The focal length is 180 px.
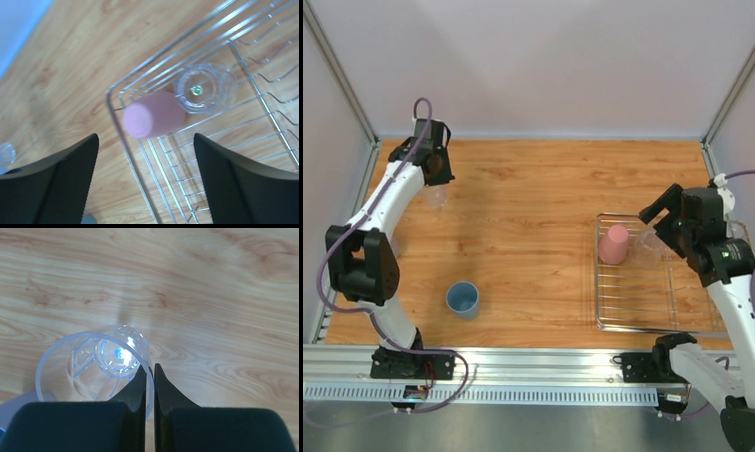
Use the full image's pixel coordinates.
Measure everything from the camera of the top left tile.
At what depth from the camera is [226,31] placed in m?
0.310

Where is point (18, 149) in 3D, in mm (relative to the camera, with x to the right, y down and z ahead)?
(-494, 149, 684)

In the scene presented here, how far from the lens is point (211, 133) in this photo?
0.339 metres

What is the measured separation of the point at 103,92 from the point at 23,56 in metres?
0.375

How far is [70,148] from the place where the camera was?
0.103 meters

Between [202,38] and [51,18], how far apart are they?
45.1 cm

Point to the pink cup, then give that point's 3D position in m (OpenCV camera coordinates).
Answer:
(149, 116), at (0.003, 0.008, 0.247)

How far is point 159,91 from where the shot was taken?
38.1 cm

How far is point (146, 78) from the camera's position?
0.394m

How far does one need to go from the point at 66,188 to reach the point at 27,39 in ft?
2.213

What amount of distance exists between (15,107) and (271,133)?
0.789 metres

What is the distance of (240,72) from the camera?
0.306 metres

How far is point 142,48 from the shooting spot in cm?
39.0

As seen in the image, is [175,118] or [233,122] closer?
[175,118]

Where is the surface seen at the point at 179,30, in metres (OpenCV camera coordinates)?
(0.062, -0.157, 0.348)

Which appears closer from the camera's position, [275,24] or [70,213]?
[70,213]

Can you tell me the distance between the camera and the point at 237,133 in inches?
12.46

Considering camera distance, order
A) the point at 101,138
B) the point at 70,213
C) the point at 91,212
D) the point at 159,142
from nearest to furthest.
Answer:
1. the point at 70,213
2. the point at 159,142
3. the point at 101,138
4. the point at 91,212
